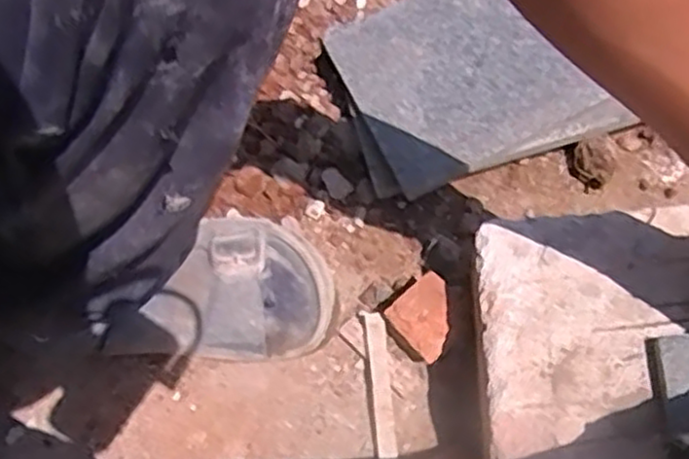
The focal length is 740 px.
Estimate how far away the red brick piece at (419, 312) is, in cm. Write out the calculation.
Opposite edges: (390, 332), (445, 281)
Actual span ≈ 5.5 cm
Span in the image = sqrt((445 - 390)^2 + (332 - 281)^2) = 75 px
Depth = focal length * actual span / span in the image = 740 * 5.5 / 75 = 54.3 cm
